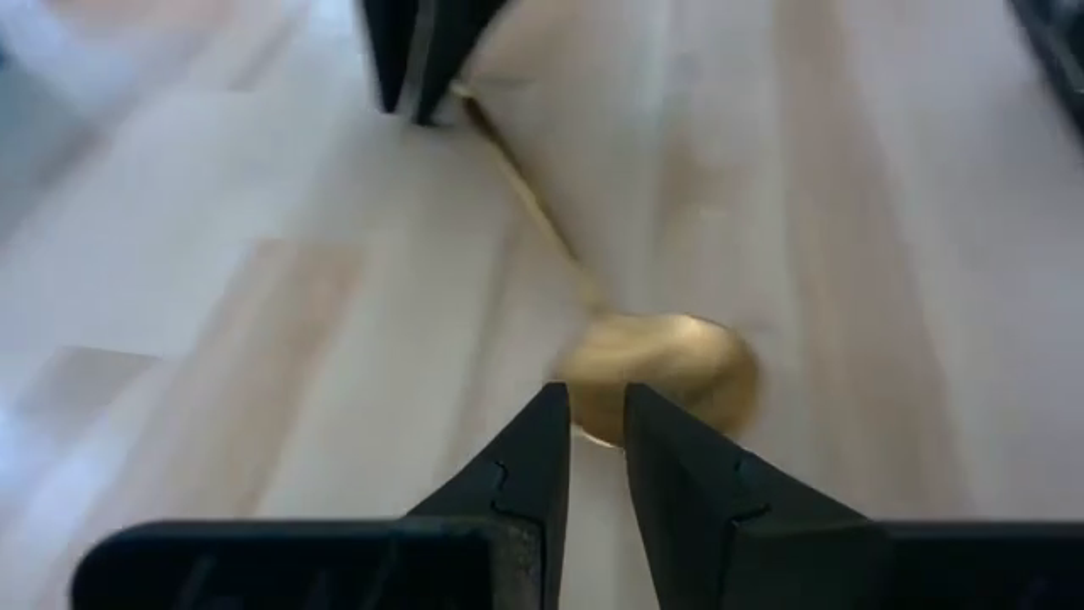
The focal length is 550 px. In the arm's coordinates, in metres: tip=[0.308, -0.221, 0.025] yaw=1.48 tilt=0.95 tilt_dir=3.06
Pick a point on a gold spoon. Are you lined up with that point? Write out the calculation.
Gold spoon: pixel (674, 353)
Where the gripper would land, going straight down: (589, 465)
Error right in the image ≈ 0.019 m
Error up in the image ≈ 0.019 m
Image right, in the arm's axes = (cos(yaw), sin(yaw)) = (cos(1.48), sin(1.48)) = (0.091, 0.996)
Image up, in the arm's axes = (-sin(yaw), cos(yaw)) = (-0.996, 0.091)
Move = error right × image right + error up × image up = 0.019 × (0.091, 0.996) + 0.019 × (-0.996, 0.091) = (-0.017, 0.021) m
New position = tip + move = (0.308, -0.221) + (-0.017, 0.021) = (0.291, -0.200) m
Length of the move = √((-0.017)² + 0.021²) = 0.027 m
Lined up (within 0.02 m)? 0.027 ≥ 0.02, so no
